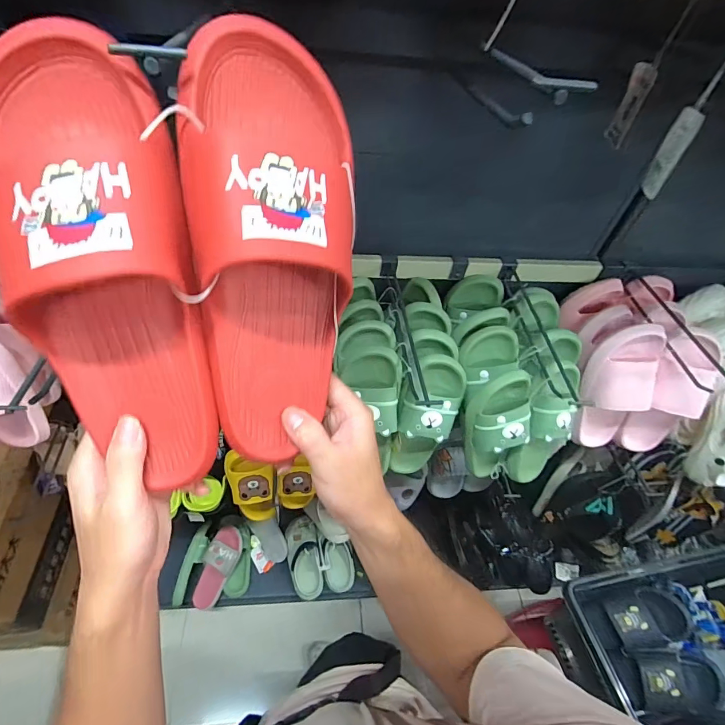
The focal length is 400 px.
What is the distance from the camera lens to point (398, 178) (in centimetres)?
91.7

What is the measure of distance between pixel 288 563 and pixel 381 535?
1.235 m

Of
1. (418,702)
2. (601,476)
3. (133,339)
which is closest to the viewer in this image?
(133,339)

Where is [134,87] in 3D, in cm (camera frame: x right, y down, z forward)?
(-13.1, -15.6, 23.4)

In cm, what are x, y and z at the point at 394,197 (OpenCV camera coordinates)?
(6.8, -37.1, 94.6)

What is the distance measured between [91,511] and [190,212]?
20.2 centimetres

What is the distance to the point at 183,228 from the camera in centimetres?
25.1

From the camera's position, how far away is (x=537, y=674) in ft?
1.109

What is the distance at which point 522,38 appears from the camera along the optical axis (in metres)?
0.785

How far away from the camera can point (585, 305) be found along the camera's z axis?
2.894 feet

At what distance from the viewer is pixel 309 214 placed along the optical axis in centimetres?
23.6

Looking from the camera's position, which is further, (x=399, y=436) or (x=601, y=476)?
(x=601, y=476)

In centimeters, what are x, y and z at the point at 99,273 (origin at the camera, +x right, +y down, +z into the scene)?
(-13.3, -4.4, 20.0)

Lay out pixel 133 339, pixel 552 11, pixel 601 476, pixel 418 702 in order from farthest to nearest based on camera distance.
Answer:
pixel 601 476 → pixel 552 11 → pixel 418 702 → pixel 133 339

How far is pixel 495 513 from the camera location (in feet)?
4.793

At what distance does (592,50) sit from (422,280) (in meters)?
0.419

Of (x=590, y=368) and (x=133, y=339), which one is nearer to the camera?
(x=133, y=339)

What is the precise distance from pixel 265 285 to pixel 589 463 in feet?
3.632

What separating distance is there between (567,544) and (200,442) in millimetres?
1702

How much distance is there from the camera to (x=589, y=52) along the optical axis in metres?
0.671

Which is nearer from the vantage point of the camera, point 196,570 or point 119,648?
point 119,648

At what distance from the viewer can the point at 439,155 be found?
33.78 inches

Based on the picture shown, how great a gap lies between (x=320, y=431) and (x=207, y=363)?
9.3 cm
